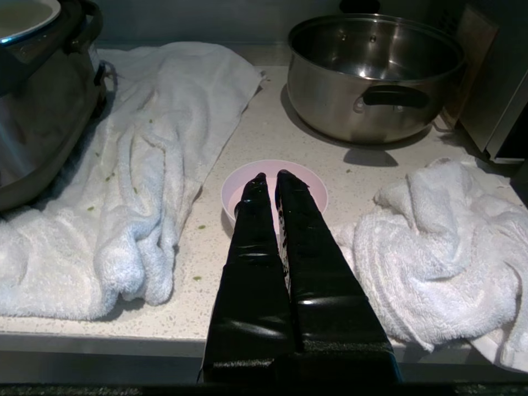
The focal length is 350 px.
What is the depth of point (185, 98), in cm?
57.3
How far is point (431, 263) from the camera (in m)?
0.322
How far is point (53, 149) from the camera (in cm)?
40.2
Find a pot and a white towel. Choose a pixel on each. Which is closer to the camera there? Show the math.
Pot: pixel (378, 65), depth ≈ 61.2 cm
White towel: pixel (43, 260), depth ≈ 37.3 cm
Compare the depths: 37.3 < 61.2
Closer to the camera: white towel
